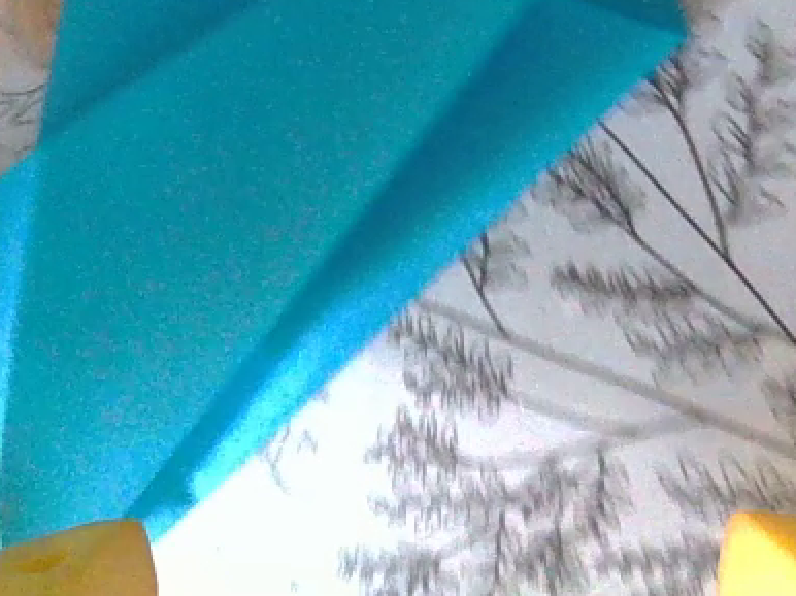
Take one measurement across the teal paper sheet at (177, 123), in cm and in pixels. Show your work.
True span: about 6.7 cm
Edge pixels: (66, 7), (376, 330)
Span in pixels = sqrt((376 - 66)^2 + (330 - 7)^2) = 448 px
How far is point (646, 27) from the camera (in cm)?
9.3
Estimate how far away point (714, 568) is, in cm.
10.6
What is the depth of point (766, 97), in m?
0.091
